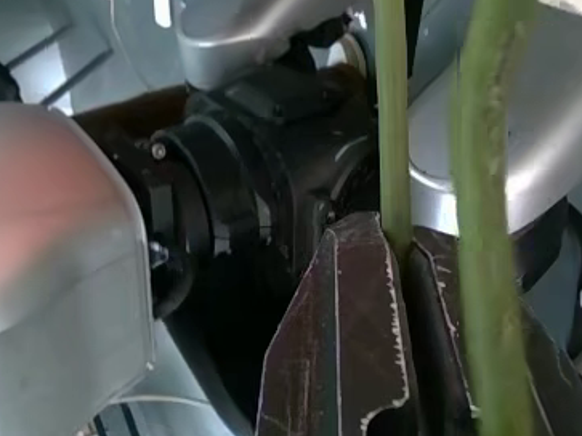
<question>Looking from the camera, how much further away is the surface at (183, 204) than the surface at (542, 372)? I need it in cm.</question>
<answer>Roughly 25.8 cm</answer>
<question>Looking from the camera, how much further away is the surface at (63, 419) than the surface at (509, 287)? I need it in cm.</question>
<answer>Roughly 18.6 cm</answer>
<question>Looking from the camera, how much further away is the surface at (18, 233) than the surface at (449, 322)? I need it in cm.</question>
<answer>Roughly 18.3 cm</answer>
